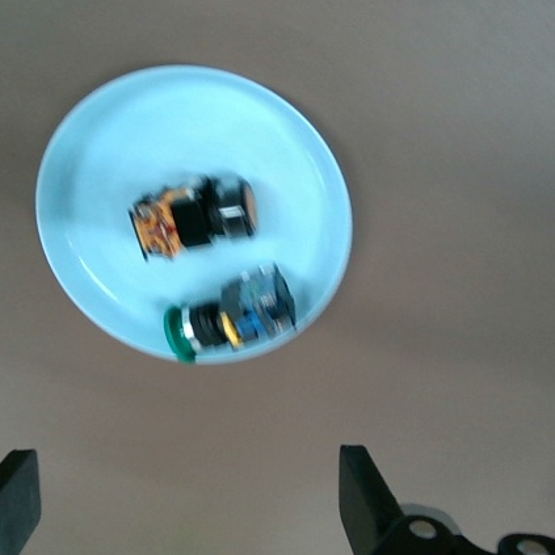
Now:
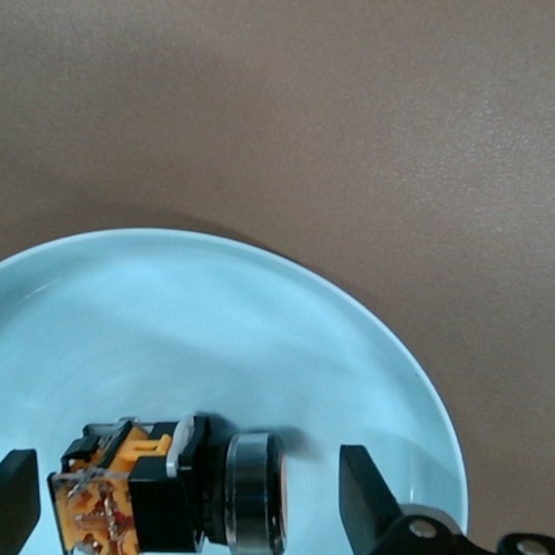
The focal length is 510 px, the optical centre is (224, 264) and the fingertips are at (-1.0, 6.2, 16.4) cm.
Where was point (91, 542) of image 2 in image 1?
[155, 244]
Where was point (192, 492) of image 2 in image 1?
[203, 210]
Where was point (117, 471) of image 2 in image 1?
[163, 204]
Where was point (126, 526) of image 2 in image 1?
[172, 231]
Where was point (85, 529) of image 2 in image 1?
[151, 237]
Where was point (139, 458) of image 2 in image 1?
[174, 197]
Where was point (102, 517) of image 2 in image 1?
[159, 229]
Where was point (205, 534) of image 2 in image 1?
[213, 231]
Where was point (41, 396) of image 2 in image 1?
[115, 183]
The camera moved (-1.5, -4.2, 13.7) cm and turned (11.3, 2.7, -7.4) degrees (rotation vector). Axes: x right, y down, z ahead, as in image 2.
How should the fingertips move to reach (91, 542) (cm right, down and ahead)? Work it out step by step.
Same point in image 1: (155, 244)
Lens distortion: small
Corrected for the turn = (155, 244) rotated by (-11.3, -2.7, 7.4) degrees = (126, 335)
Shift in y = 335 − 542 = -207 px
Pixels from centre = 335 − 264 = 71 px
Depth = (focal length × move down − pixels from centre × move ahead) / shift = (510 × (-4.2) − 71 × 13.7) / (-207) = (-2142 − 972.7) / (-207) = -3114.7 / (-207) = 15.0 cm
Right of the camera ≈ -4.0 cm
Down from the camera ≈ 8.3 cm
From the fingertips = (right, down, depth) − fingertips = (-4.0, 8.3, 15.0) − (-1.0, 6.2, 16.4) = (-3.0, 2.1, -1.4) cm
If I closed now, would that point be between the fingertips? no
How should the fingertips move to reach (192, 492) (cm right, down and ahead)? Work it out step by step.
Same point in image 1: (203, 210)
Lens distortion: small
Corrected for the turn = (203, 210) rotated by (-11.3, -2.7, 7.4) degrees = (180, 307)
Shift in y = 307 − 492 = -185 px
Pixels from centre = 307 − 264 = 43 px
Depth = (focal length × move down − pixels from centre × move ahead) / shift = (510 × (-4.2) − 43 × 13.7) / (-185) = (-2142 − 589.1) / (-185) = -2731.1 / (-185) = 14.8 cm
Right of the camera = (x − centre x) × depth / focal length = (192 − 224) × 14.8 / 510 = -0.9 cm
Down from the camera = (y − centre y) × depth / focal length = (492 − 264) × 14.8 / 510 = 6.6 cm
From the fingertips = (right, down, depth) − fingertips = (-0.9, 6.6, 14.8) − (-1.0, 6.2, 16.4) = (0.1, 0.4, -1.6) cm
If I closed now, would that point be between the fingertips? yes
